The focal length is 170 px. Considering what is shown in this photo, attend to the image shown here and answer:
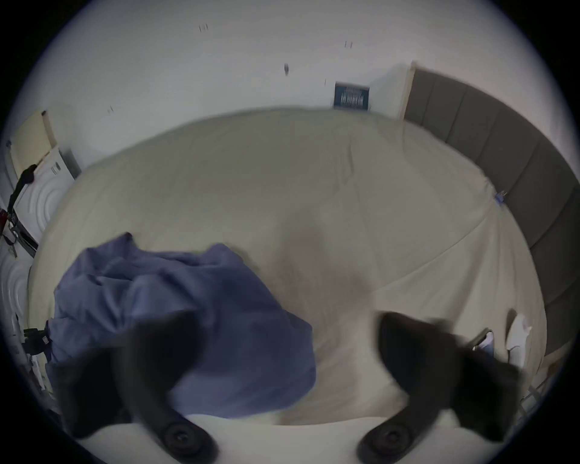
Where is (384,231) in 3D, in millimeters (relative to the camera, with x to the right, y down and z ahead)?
(117, -1, 192)

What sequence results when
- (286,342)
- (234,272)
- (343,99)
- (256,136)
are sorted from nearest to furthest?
1. (286,342)
2. (234,272)
3. (256,136)
4. (343,99)

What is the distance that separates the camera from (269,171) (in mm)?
270

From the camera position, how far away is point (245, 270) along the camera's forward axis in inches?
6.04

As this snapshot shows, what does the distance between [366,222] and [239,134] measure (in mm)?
378

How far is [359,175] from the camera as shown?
0.260 meters

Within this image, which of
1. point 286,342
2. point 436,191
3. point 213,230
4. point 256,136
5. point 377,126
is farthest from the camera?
point 377,126

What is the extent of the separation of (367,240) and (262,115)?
55.9 centimetres

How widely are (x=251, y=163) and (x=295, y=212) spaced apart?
148 mm

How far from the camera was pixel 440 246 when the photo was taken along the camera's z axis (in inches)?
6.87

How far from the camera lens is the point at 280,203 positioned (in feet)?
0.730

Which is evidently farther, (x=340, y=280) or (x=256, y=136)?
(x=256, y=136)

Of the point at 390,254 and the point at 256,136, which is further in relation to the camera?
the point at 256,136

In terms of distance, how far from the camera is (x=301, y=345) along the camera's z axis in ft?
0.392

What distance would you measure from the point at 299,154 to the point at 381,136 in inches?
10.49

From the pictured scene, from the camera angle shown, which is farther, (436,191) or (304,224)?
(436,191)

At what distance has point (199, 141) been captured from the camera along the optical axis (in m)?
0.386

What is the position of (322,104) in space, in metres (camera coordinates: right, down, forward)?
(0.148, -0.592, 0.646)

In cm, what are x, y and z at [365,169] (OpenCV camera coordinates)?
(13.4, -11.1, 27.2)

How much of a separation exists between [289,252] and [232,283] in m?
0.067

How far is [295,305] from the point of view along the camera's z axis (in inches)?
5.76

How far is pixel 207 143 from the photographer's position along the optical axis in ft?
1.209
